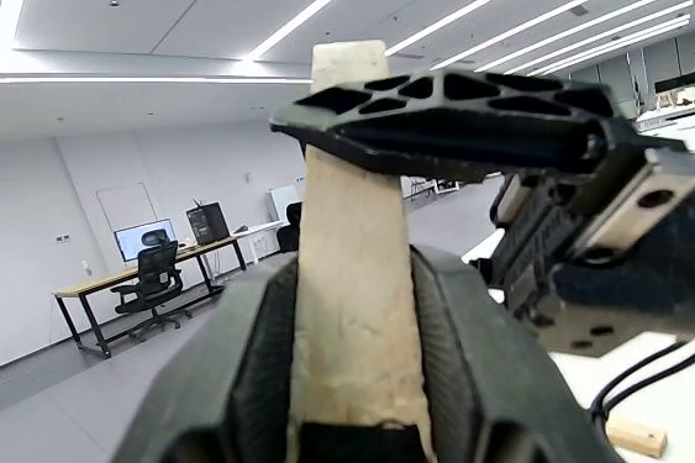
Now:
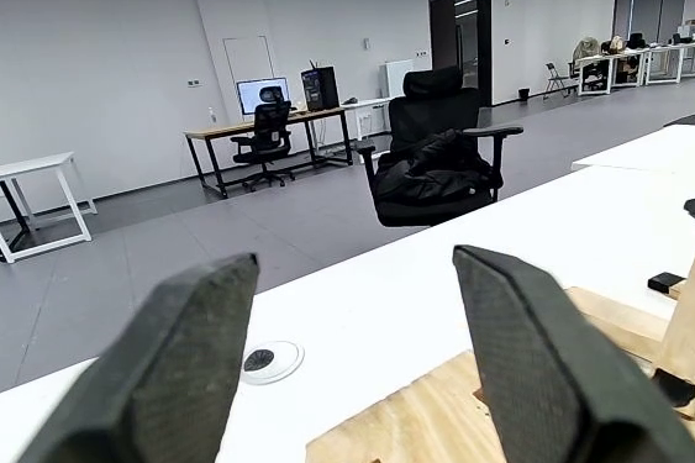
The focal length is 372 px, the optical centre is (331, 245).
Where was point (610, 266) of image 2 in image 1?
hidden
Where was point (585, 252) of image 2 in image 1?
hidden
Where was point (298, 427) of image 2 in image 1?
out of view
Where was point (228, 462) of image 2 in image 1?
out of view
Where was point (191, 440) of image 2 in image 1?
on the gripper
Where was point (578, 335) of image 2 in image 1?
on the gripper
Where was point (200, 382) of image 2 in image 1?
on the gripper
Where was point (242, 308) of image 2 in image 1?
on the gripper
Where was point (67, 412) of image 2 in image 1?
on the gripper
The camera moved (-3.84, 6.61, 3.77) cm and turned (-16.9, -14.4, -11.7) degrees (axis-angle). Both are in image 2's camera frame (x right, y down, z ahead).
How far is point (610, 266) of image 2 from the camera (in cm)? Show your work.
Match in image 1: hidden, so can't triangulate
Depth by eye ~ 45.2 cm
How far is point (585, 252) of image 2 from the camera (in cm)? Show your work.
Match in image 1: hidden, so can't triangulate
Depth by eye ~ 49.2 cm
